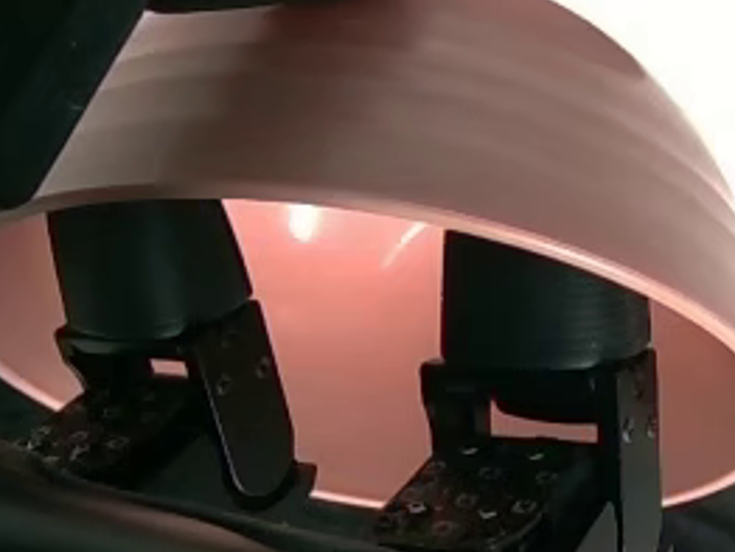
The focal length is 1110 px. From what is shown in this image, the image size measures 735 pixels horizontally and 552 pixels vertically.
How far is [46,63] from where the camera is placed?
0.085 m

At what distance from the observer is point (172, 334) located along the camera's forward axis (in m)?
0.132

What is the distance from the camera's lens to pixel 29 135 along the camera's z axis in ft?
0.276

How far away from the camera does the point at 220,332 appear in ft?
0.441

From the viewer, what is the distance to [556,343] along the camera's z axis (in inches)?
4.93

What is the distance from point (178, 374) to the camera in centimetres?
13.7

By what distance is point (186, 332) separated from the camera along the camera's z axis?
13.2cm

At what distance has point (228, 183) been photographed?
112 mm
